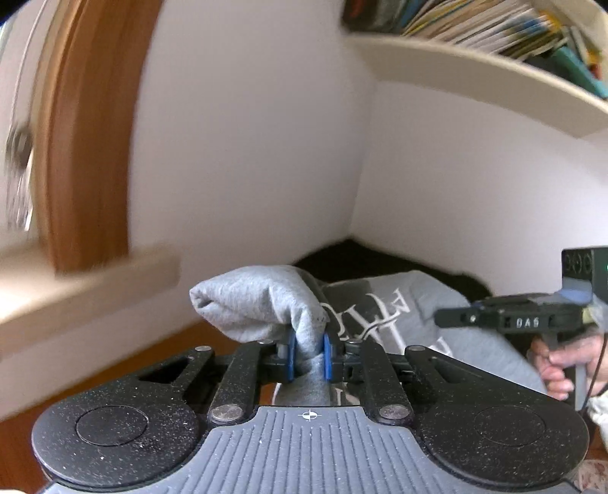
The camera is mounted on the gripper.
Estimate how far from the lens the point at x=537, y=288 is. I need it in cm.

Maybe 52.5 cm.

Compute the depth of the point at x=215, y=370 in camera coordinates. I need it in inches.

3.4 in or so.

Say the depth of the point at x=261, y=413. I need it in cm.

6.1 cm or so.

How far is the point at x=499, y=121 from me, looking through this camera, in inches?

Depth: 19.3 in.

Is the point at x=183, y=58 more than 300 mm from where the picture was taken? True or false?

false

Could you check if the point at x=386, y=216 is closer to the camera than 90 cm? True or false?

true

